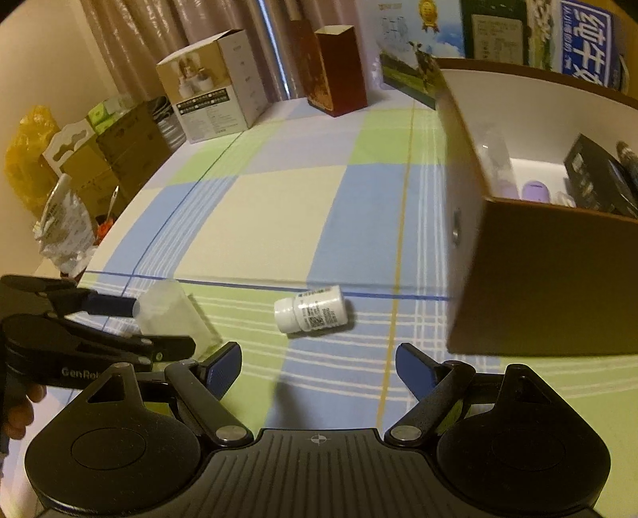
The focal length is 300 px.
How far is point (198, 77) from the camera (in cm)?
38.9
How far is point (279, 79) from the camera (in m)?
1.154
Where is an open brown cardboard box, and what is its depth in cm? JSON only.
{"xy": [538, 270], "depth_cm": 9.9}
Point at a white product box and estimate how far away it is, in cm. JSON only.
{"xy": [212, 95], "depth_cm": 41.8}
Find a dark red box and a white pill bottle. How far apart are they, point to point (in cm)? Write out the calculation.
Dark red box: pixel (339, 71), depth ≈ 37.3 cm
White pill bottle: pixel (314, 314), depth ≈ 19.5 cm
Gap across the image ≈ 33.4 cm
Depth gap = 37.3 - 19.5 = 17.8 cm
Distance = √(gap across the image² + depth gap²) = √(33.4² + 17.8²) = 37.8 cm
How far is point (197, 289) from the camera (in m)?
0.263
